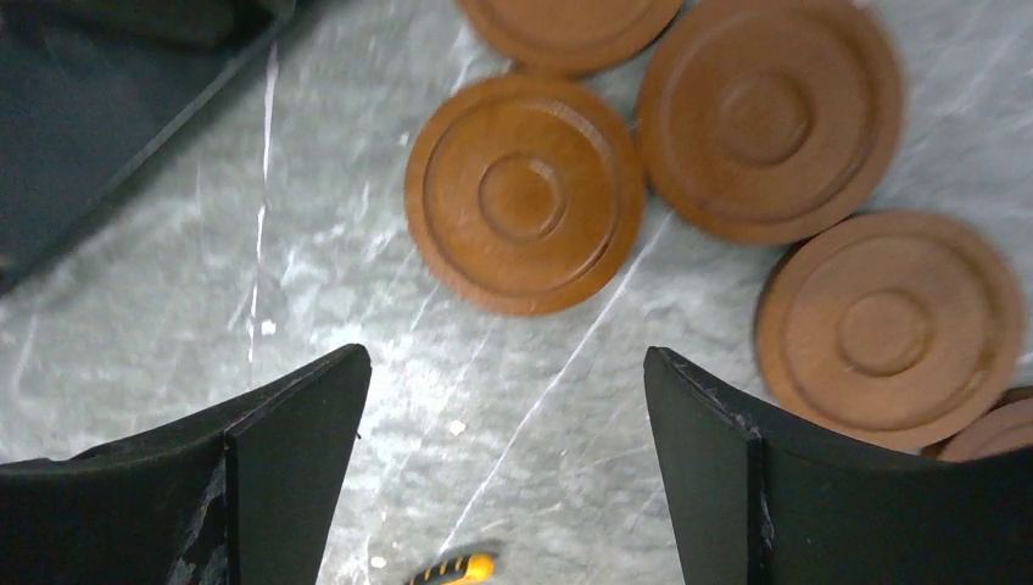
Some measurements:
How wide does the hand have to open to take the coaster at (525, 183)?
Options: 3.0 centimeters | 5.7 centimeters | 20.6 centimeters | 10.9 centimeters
10.9 centimeters
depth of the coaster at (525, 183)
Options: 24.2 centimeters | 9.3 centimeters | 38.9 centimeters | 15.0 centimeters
24.2 centimeters
